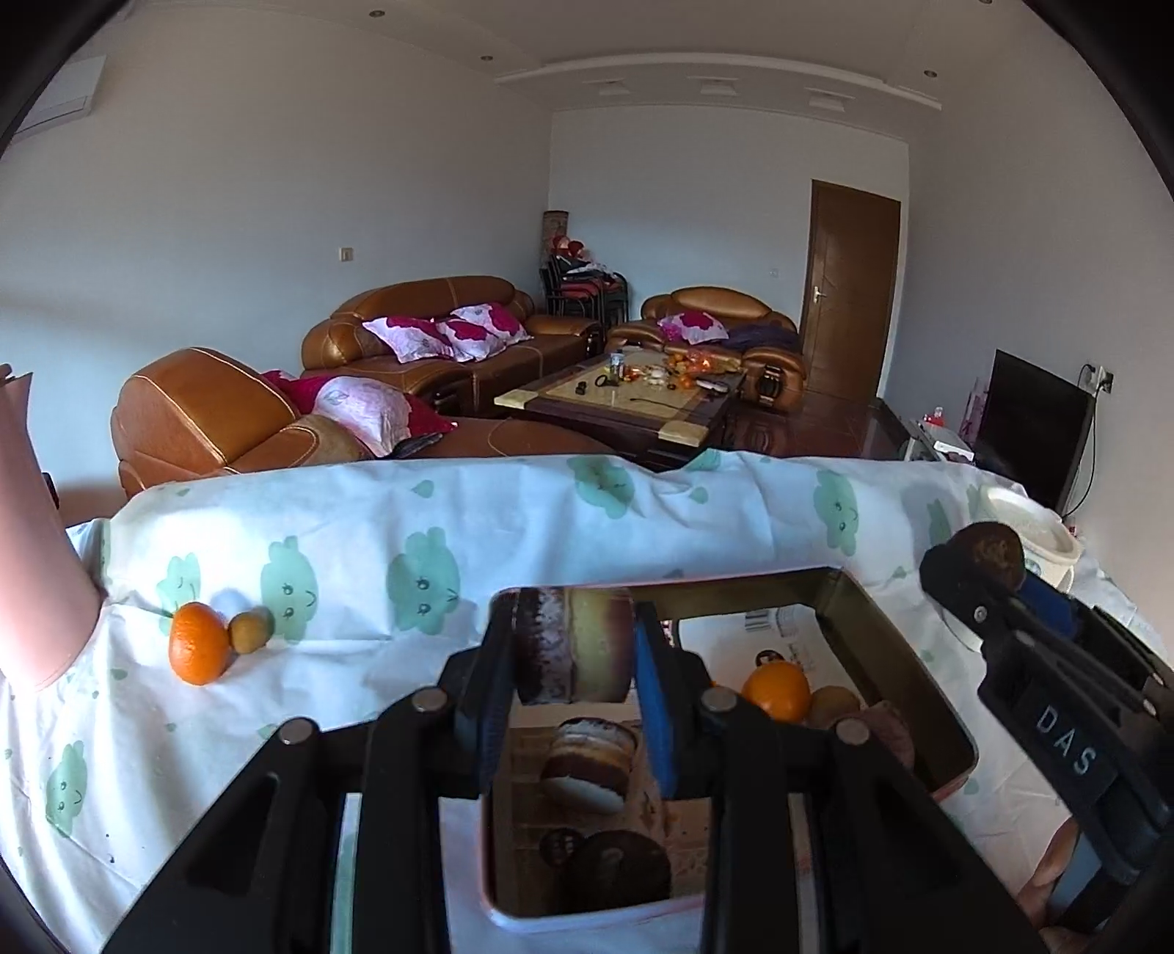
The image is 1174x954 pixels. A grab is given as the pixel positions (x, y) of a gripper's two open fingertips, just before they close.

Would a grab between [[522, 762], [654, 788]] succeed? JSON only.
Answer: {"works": true}

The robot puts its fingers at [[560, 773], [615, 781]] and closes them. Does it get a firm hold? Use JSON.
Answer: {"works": false, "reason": "too_narrow"}

